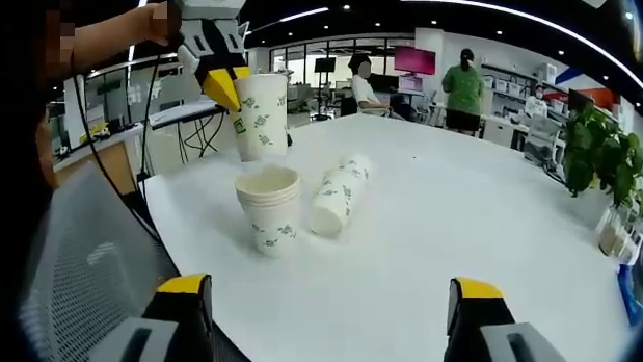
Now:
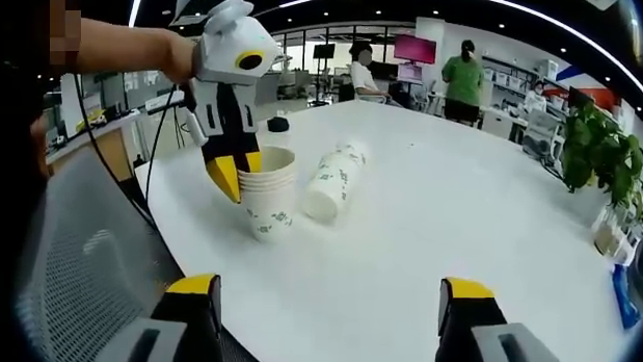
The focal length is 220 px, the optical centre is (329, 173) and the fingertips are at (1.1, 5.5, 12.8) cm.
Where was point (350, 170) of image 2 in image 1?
[353, 185]
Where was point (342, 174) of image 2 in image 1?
[345, 190]
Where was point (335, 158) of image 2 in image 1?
[338, 174]
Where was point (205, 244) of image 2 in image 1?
[210, 258]
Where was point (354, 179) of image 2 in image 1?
[357, 193]
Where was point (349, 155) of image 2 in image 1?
[352, 171]
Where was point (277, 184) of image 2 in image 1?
[282, 199]
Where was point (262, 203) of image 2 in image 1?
[267, 218]
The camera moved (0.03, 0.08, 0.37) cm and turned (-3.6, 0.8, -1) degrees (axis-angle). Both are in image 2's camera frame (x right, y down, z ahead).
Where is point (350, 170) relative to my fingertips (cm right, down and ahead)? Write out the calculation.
Same point in image 1: (353, 185)
Lens distortion: small
Corrected for the turn = (353, 185) rotated by (3.6, -0.8, 1) degrees = (350, 172)
Disparity in y = 172 - 170 = 2 px, too small to triangulate
Depth ≈ 31.2 cm
Right of the camera = (x - centre x) · depth / focal length = (350 - 329) · 31.2 / 220 = 3.0 cm
Down from the camera = (y - centre y) · depth / focal length = (170 - 173) · 31.2 / 220 = -0.4 cm
Offset = (right, down, depth) - fingertips = (3.0, -0.4, 31.2) - (1.1, 5.5, 12.8) = (1.9, -5.9, 18.4) cm
Between the fingers? no
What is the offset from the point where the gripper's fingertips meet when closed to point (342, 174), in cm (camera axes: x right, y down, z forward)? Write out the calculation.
Same point in image 1: (345, 190)
Lens distortion: small
Corrected for the turn = (345, 190) rotated by (3.6, -0.8, 1) degrees = (342, 176)
Disparity in y = 176 - 174 = 2 px, too small to triangulate
Depth ≈ 30.1 cm
Right of the camera = (x - centre x) · depth / focal length = (342 - 329) · 30.1 / 220 = 1.8 cm
Down from the camera = (y - centre y) · depth / focal length = (174 - 173) · 30.1 / 220 = 0.1 cm
Offset = (right, down, depth) - fingertips = (1.8, 0.1, 30.1) - (1.1, 5.5, 12.8) = (0.7, -5.4, 17.3) cm
Between the fingers? no
